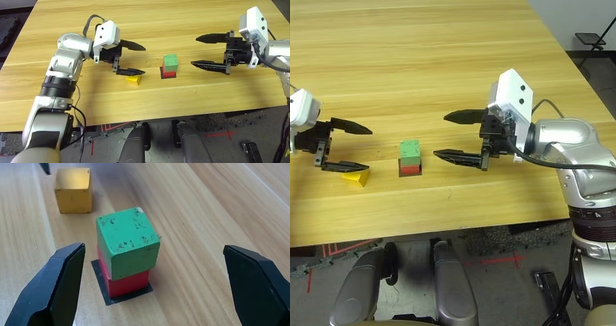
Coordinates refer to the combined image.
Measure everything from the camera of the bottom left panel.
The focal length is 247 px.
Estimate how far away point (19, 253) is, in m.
0.27
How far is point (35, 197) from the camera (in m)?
0.31
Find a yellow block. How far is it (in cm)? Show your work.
Pixel: (73, 191)
Edge pixels: (73, 168), (73, 213)
Size in pixels = 213 − 168 = 45 px
Real size ≈ 5.3 cm
Distance from the camera = focal length × real size ÷ size in pixels = 247 × 5.3 ÷ 45 = 29.1 cm
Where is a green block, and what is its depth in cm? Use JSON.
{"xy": [128, 241], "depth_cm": 19.1}
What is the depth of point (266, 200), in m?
0.34
